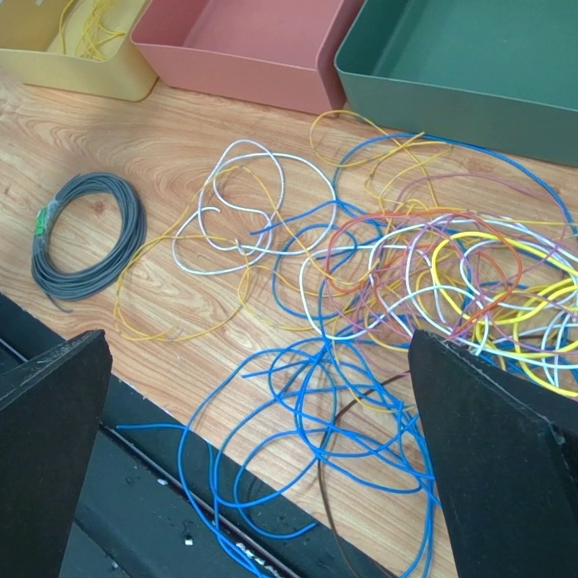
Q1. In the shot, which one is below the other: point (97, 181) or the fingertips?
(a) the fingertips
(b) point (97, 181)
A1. a

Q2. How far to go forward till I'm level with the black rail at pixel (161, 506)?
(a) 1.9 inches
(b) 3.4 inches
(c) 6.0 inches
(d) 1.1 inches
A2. d

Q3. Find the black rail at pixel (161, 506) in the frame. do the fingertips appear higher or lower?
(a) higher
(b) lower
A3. a

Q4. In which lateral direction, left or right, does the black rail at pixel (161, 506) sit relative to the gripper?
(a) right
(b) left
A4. b

